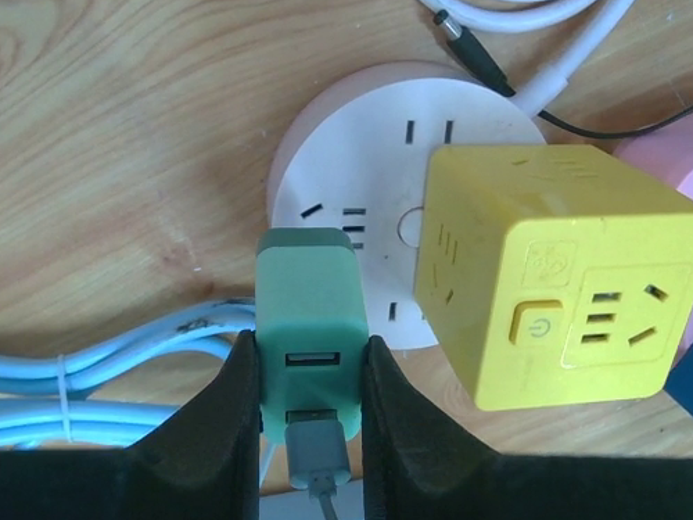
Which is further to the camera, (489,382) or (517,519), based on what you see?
(489,382)

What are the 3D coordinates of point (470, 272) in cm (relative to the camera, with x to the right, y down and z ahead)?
(3.3, 0.3, 16.4)

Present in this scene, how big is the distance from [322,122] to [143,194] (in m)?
0.075

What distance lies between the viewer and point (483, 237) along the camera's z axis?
6.11 inches

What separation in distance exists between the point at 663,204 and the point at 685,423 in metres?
0.212

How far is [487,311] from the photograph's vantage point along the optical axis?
155 millimetres

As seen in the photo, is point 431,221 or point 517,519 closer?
point 517,519

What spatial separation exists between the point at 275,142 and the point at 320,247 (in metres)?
0.071

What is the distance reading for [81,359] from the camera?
0.218 meters

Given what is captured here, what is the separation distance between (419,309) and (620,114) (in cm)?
10.7

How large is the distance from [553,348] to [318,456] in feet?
0.240

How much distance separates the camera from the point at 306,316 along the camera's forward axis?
13.3 centimetres

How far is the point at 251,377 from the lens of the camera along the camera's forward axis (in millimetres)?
107

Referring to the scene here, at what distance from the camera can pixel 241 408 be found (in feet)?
0.304

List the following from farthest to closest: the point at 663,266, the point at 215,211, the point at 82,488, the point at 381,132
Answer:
1. the point at 215,211
2. the point at 381,132
3. the point at 663,266
4. the point at 82,488

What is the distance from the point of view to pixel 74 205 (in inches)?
8.32

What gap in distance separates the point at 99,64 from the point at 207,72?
35 millimetres

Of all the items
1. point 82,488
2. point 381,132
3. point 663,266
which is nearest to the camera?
point 82,488

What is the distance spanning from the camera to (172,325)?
0.722 ft

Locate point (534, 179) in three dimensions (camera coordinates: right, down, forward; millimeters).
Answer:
(51, -22, 166)

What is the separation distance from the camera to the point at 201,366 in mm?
251

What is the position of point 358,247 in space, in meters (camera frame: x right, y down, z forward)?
(0.004, -0.004, 0.206)

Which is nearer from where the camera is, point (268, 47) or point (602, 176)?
point (602, 176)
